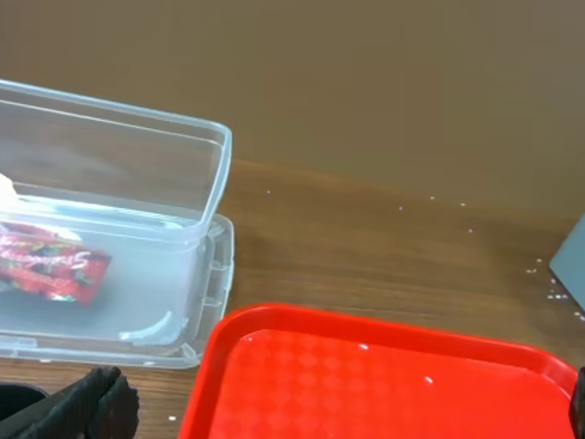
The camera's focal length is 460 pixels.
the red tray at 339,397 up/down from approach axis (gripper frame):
0.163 m down
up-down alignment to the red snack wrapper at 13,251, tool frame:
0.068 m down
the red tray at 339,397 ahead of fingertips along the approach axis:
0.153 m
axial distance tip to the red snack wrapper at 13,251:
0.183 m
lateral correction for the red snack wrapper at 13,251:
left
